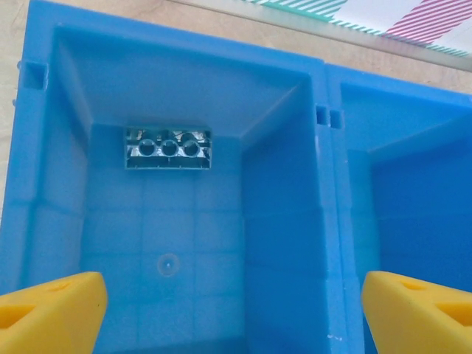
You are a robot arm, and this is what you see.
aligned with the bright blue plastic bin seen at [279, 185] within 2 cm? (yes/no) No.
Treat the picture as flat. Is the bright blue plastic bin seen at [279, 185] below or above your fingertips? Above.
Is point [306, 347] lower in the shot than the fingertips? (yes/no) Yes.
